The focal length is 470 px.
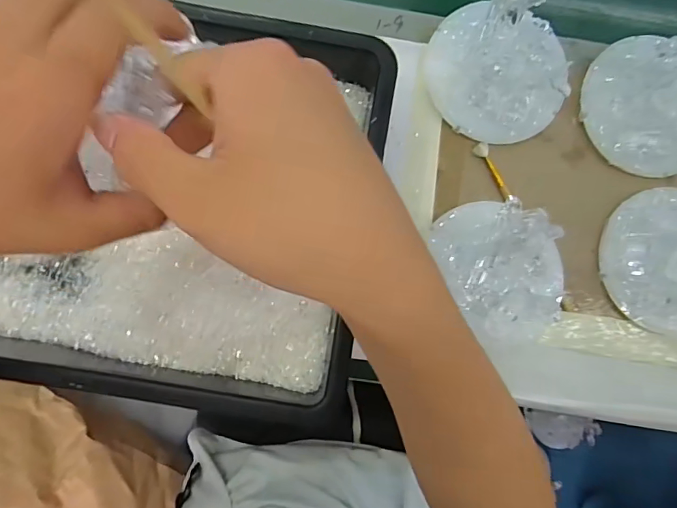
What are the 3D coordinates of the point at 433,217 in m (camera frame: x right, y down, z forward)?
(0.086, -0.032, 0.418)

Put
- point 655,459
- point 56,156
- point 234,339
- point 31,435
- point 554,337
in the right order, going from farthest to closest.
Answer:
point 655,459 > point 31,435 > point 554,337 > point 234,339 > point 56,156

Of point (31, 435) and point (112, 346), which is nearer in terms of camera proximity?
point (112, 346)

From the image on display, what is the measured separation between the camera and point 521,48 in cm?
42.5

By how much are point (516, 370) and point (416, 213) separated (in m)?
0.165

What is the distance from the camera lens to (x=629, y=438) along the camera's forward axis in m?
0.986

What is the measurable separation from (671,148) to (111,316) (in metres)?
0.503

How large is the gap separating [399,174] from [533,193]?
12.3 cm

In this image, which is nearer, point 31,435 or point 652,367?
point 652,367

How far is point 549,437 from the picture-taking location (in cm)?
109.5

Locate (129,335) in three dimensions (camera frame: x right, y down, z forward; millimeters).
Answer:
(-156, 61, 361)

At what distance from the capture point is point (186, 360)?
13.94 inches

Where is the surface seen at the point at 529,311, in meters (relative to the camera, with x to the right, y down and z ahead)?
(0.160, 0.048, 0.387)

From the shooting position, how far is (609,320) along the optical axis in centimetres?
41.0

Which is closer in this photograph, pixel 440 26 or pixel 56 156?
pixel 56 156

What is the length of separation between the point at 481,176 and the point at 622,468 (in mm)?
934

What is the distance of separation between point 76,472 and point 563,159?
2.795 ft

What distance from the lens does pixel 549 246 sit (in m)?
0.402

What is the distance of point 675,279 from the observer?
1.321 ft

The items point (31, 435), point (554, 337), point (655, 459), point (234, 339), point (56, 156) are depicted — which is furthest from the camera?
point (655, 459)

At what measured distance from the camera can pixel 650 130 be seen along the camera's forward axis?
412 mm

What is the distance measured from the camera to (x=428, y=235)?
1.341 ft

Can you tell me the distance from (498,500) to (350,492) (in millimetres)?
220
